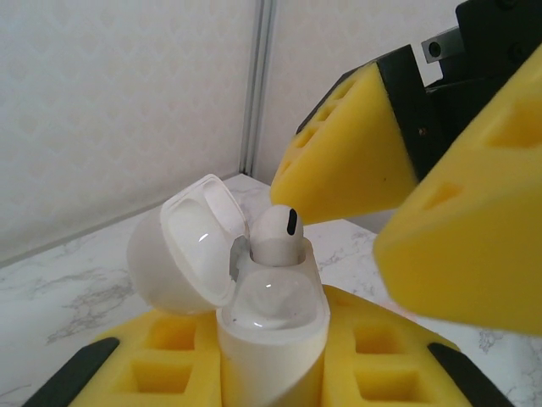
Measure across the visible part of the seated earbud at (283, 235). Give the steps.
Actual size: about 1.4 cm
Edges: (250, 235), (302, 235)
Apparent size = 302 - 250 = 52 px
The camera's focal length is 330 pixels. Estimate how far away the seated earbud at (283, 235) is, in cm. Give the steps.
Depth = focal length * actual size / apparent size = 330 * 1.4 / 52 = 8.9 cm
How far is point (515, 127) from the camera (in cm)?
4.9
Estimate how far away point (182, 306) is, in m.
0.062
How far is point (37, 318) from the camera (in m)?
0.412
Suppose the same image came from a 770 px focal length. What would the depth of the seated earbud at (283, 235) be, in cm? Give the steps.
Depth = focal length * actual size / apparent size = 770 * 1.4 / 52 = 20.7 cm
